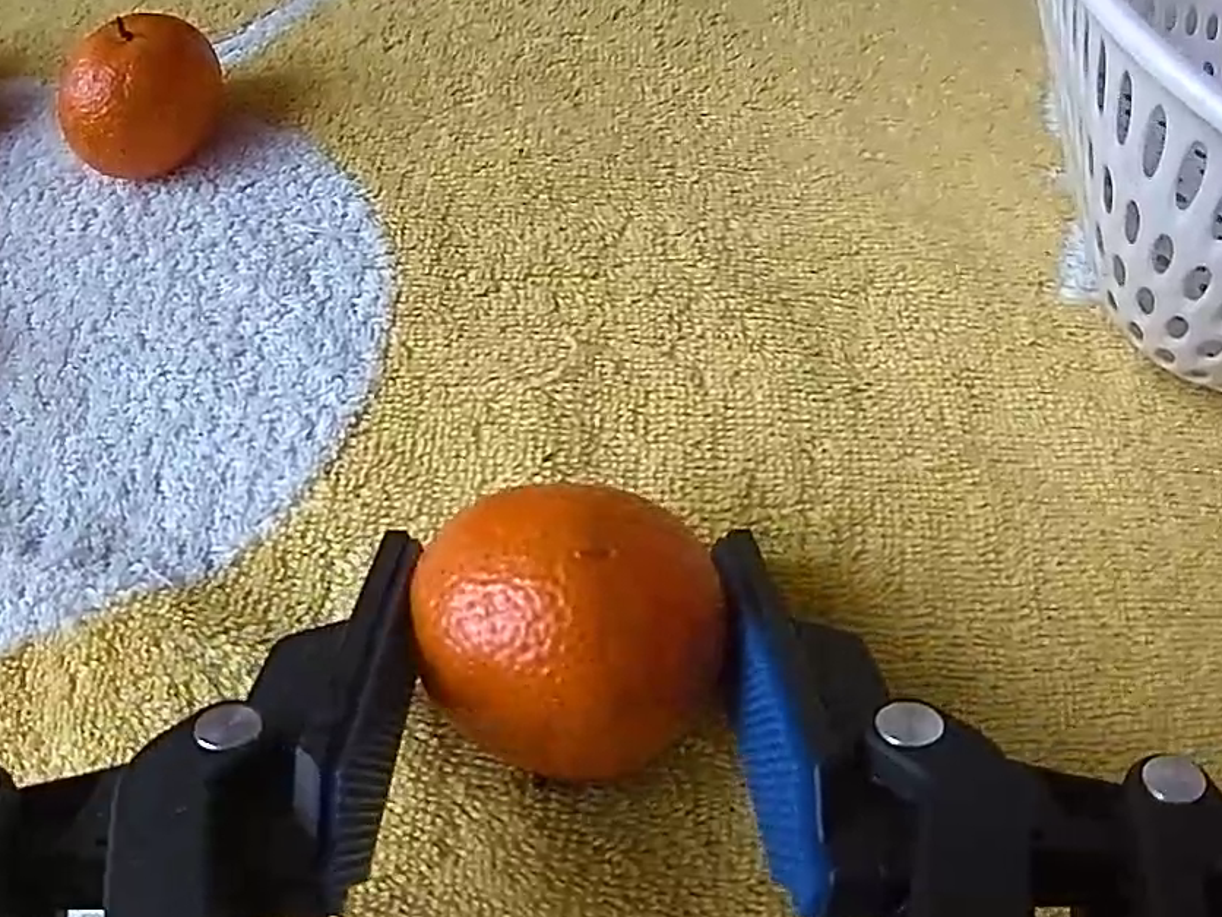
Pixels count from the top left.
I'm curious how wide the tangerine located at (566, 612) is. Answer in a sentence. The breadth of the tangerine located at (566, 612) is about 36 millimetres.
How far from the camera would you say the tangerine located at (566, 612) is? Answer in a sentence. From where the picture was taken, the tangerine located at (566, 612) is about 94 millimetres away.
